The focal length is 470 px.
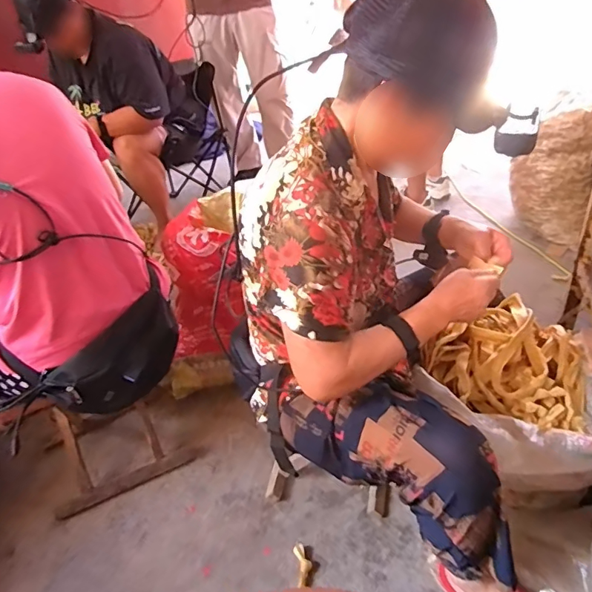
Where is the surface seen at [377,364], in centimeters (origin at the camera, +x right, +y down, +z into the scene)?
(11.2, 9.5, 64.8)

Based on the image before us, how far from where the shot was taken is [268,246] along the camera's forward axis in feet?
2.02

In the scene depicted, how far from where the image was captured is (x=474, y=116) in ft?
1.96

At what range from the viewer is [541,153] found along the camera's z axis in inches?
64.39

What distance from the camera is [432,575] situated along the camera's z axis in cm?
83.8

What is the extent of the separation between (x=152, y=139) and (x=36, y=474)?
113.0 centimetres

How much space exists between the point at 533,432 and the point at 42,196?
0.88m

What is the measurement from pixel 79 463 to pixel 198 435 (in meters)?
0.28

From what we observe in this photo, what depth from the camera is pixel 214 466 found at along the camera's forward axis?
1.08 metres

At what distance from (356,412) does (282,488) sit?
1.377ft

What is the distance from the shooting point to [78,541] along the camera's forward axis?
0.95 m

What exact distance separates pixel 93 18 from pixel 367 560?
5.657ft

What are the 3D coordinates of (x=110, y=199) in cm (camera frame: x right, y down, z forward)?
(-35.1, -18.3, 88.5)

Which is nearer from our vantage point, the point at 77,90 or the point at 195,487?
the point at 195,487

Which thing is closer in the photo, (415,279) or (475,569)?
(475,569)

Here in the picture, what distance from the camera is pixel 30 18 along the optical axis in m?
1.42

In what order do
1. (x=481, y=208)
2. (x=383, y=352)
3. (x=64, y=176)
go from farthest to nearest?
(x=481, y=208) → (x=64, y=176) → (x=383, y=352)

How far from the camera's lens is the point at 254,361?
0.84 m

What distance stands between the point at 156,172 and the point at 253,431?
1.11 metres

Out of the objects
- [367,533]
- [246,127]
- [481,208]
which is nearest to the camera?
[367,533]

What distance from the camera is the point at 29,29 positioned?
55.65 inches

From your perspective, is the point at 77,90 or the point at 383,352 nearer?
the point at 383,352

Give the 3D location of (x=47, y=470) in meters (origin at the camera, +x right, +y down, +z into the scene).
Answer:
(-0.619, 0.434, 1.172)
